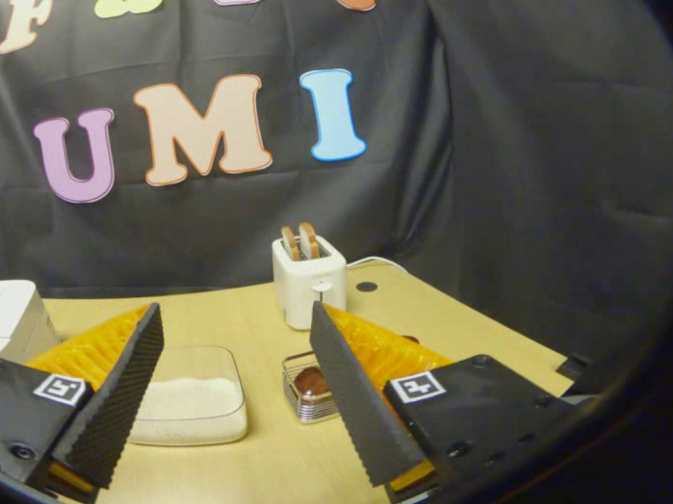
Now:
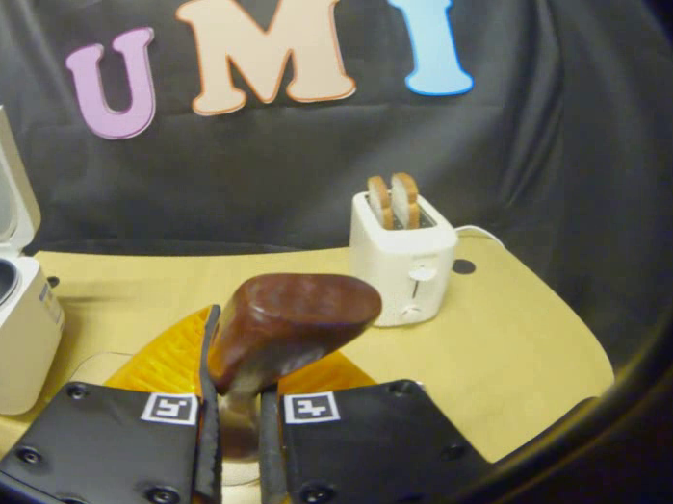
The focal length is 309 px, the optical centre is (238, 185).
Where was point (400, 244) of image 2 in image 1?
[304, 269]
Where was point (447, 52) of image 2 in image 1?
[345, 123]
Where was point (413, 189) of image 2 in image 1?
[312, 232]
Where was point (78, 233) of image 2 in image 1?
[46, 282]
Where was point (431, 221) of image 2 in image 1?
[328, 253]
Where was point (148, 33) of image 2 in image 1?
[109, 113]
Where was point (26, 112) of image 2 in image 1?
out of view
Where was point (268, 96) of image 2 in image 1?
[204, 170]
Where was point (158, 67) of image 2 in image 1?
[116, 144]
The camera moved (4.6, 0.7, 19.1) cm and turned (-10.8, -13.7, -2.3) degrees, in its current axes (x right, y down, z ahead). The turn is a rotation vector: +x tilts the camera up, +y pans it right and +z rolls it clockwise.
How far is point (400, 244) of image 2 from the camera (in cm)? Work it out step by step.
Same point in image 1: (304, 269)
Lens distortion: too large to triangulate
Estimated depth: about 34.7 cm
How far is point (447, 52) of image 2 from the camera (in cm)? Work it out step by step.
Same point in image 1: (345, 123)
Lens distortion: too large to triangulate
Estimated depth: about 54.2 cm
